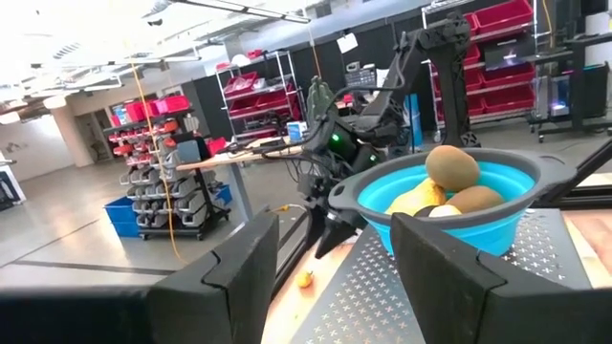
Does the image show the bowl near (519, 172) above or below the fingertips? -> above
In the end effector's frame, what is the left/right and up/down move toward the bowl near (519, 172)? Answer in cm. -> 21.6 cm to the right, 5.5 cm down
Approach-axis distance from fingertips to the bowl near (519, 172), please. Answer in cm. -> 21.5 cm
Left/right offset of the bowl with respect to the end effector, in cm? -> 21.6 cm to the right
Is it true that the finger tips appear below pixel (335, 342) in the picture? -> no
